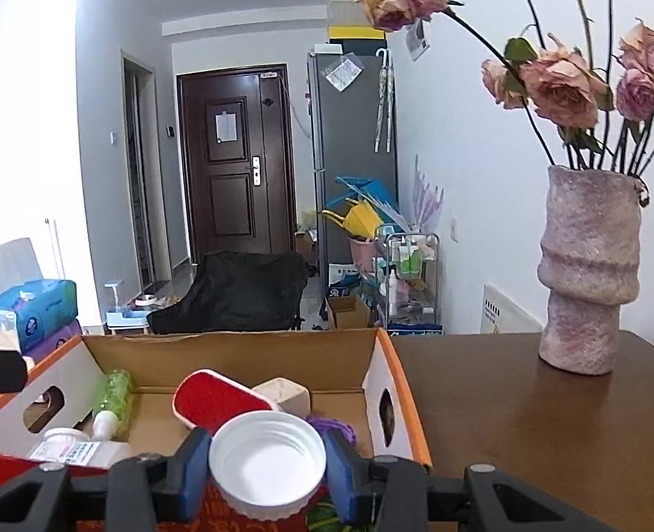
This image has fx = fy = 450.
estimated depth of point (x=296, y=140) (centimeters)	458.8
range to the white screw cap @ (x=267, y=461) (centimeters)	12.5
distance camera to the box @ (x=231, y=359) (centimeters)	44.0
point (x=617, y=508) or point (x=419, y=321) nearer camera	point (x=617, y=508)
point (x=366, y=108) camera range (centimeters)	290.6
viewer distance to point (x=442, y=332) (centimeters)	198.3
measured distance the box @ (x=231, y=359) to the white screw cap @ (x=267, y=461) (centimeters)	32.7
